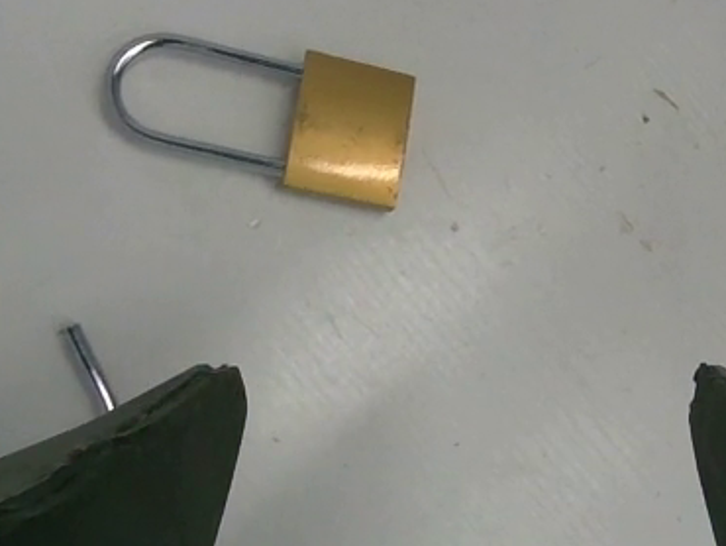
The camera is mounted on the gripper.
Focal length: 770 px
**The brass padlock at column 350, row 124 within 10 centimetres of the fingers' ends? (yes/no)**
no

